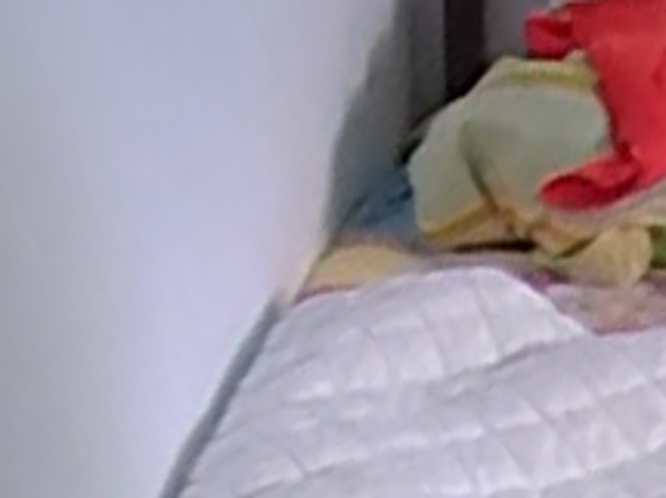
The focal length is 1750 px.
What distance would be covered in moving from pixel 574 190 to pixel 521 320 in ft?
0.693

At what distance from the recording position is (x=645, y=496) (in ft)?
3.762

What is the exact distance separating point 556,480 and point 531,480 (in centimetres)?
2.2

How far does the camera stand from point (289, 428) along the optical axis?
1.164 m

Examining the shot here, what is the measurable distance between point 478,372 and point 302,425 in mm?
175

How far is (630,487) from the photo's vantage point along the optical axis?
3.805 feet

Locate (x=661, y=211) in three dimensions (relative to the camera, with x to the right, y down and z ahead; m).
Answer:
(0.282, -0.032, 1.552)

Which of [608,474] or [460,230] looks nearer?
[608,474]

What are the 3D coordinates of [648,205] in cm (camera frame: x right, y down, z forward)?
(27.1, -3.7, 154.8)

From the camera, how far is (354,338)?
1.287 meters

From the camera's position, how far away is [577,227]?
151.7 cm

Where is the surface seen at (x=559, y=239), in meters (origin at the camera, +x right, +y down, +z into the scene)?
(0.190, -0.007, 1.509)

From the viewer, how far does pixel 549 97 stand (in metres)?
1.718

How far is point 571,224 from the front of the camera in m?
1.513

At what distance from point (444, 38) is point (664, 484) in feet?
3.400

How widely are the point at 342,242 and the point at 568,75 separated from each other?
0.914 ft

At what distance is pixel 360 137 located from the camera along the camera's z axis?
1991mm

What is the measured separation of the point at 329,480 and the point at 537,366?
0.263m

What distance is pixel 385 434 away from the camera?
1.168 m
